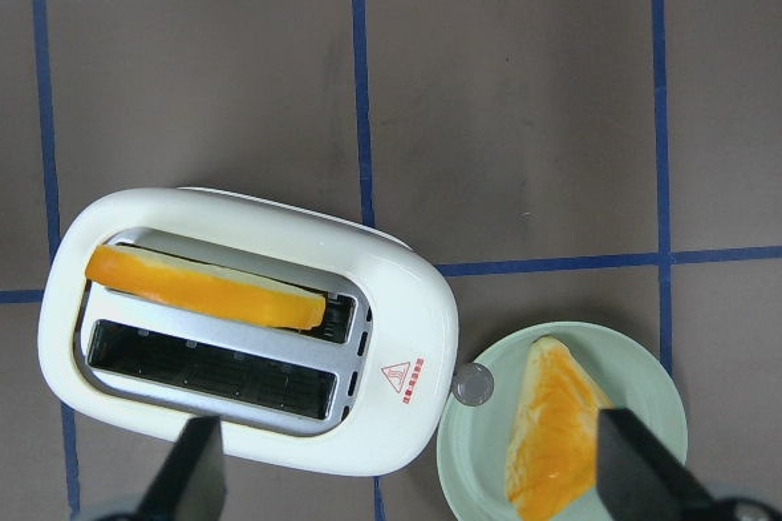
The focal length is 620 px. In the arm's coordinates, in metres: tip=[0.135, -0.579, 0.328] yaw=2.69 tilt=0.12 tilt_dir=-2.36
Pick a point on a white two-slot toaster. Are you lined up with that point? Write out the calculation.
White two-slot toaster: pixel (340, 398)
Going straight down, the gripper lands at: (370, 313)
Gap right in the picture: about -0.018 m
Gap up in the picture: about -0.046 m
Picture right, in the arm's axes = (cos(yaw), sin(yaw)) = (cos(2.69), sin(2.69)) = (-0.900, 0.436)
Picture up, in the arm's axes = (-sin(yaw), cos(yaw)) = (-0.436, -0.900)
Move = gap right * picture right + gap up * picture up = -0.018 * (-0.900, 0.436) + (-0.046) * (-0.436, -0.900) = (0.036, 0.034) m
Target = tip + move = (0.135, -0.579) + (0.036, 0.034) = (0.171, -0.545) m
Distance to move = sqrt(0.036^2 + 0.034^2) = 0.050 m
Lined up (within 0.02 m)? 0.050 >= 0.02, so no
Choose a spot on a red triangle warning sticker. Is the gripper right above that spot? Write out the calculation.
Red triangle warning sticker: pixel (397, 374)
Going straight down, the gripper lands at: (370, 313)
Gap right in the picture: about 0.013 m
Gap up in the picture: about -0.032 m
Picture right, in the arm's axes = (cos(yaw), sin(yaw)) = (cos(2.69), sin(2.69)) = (-0.900, 0.436)
Picture up, in the arm's axes = (-sin(yaw), cos(yaw)) = (-0.436, -0.900)
Move = gap right * picture right + gap up * picture up = 0.013 * (-0.900, 0.436) + (-0.032) * (-0.436, -0.900) = (0.002, 0.034) m
Target = tip + move = (0.135, -0.579) + (0.002, 0.034) = (0.137, -0.545) m
Distance to move = sqrt(0.002^2 + 0.034^2) = 0.034 m
Lined up (within 0.02 m)? 0.034 >= 0.02, so no
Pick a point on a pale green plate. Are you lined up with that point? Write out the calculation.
Pale green plate: pixel (473, 435)
Going straight down, the gripper lands at: (370, 313)
Gap right in the picture: about 0.089 m
Gap up in the picture: about -0.130 m
Picture right, in the arm's axes = (cos(yaw), sin(yaw)) = (cos(2.69), sin(2.69)) = (-0.900, 0.436)
Picture up, in the arm's axes = (-sin(yaw), cos(yaw)) = (-0.436, -0.900)
Move = gap right * picture right + gap up * picture up = 0.089 * (-0.900, 0.436) + (-0.130) * (-0.436, -0.900) = (-0.023, 0.156) m
Target = tip + move = (0.135, -0.579) + (-0.023, 0.156) = (0.112, -0.423) m
Distance to move = sqrt((-0.023)^2 + 0.156^2) = 0.158 m
Lined up (within 0.02 m)? 0.158 >= 0.02, so no
